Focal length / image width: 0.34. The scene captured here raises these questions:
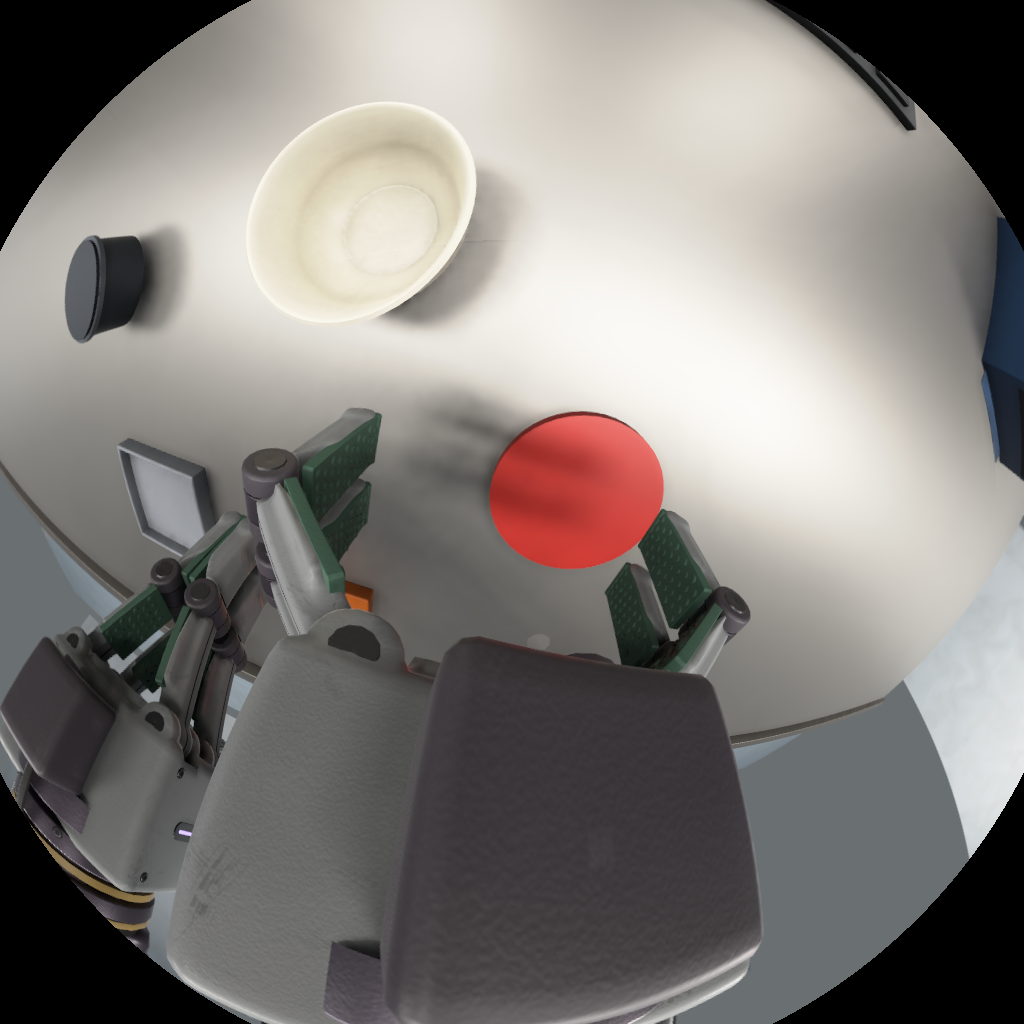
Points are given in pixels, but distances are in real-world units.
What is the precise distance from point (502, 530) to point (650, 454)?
0.321ft

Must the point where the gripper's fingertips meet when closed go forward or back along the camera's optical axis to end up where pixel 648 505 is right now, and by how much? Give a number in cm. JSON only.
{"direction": "forward", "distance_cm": 6.2}

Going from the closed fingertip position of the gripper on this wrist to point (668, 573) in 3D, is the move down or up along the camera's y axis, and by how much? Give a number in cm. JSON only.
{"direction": "down", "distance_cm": 2.1}

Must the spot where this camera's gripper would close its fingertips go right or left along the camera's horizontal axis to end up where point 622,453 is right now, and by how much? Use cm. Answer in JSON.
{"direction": "right", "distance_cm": 6.1}

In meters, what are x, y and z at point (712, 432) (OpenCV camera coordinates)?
(0.119, -0.047, 0.179)

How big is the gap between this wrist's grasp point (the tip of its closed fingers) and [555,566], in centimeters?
10.0

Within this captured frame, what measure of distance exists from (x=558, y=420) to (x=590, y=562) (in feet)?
0.32

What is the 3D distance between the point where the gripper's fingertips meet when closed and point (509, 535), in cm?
7.7

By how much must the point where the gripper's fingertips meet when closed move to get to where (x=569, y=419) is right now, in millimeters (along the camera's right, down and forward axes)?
(31, -48, 35)

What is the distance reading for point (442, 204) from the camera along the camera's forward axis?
0.11m

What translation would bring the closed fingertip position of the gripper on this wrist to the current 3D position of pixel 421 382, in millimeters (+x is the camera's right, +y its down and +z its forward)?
(-46, -69, 33)

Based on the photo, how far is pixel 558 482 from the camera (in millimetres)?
191

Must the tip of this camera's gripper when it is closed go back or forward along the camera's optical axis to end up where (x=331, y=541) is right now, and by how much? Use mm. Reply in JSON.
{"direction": "back", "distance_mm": 33}

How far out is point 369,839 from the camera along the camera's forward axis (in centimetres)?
2.3

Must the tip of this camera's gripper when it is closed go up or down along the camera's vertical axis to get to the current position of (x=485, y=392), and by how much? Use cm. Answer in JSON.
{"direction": "up", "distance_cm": 6.3}

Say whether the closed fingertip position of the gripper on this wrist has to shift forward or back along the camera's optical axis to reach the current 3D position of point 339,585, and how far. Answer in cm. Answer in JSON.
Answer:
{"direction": "back", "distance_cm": 7.9}

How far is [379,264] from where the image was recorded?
128 millimetres

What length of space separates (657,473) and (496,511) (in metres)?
0.10

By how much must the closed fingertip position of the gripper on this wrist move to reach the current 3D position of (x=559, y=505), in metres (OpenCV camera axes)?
(0.029, -0.005, 0.063)

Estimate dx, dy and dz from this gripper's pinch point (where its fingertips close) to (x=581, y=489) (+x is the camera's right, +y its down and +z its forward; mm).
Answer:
(41, -14, 57)
